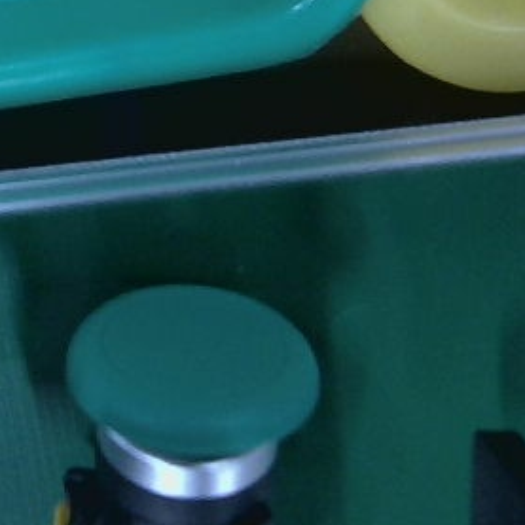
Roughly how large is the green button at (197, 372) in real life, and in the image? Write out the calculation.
Physical size: about 4.3 cm
Opposite edges: (67, 372), (317, 372)
Size in pixels = 317 - 67 = 250 px
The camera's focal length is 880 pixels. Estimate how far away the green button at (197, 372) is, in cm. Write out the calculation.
Distance = focal length * physical size / size in pixels = 880 * 4.3 / 250 = 15.1 cm
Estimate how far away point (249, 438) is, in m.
0.143
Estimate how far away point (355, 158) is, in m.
0.150
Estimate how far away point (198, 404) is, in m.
0.145
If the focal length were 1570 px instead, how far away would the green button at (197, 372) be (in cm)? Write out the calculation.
Distance = focal length * physical size / size in pixels = 1570 * 4.3 / 250 = 27.0 cm
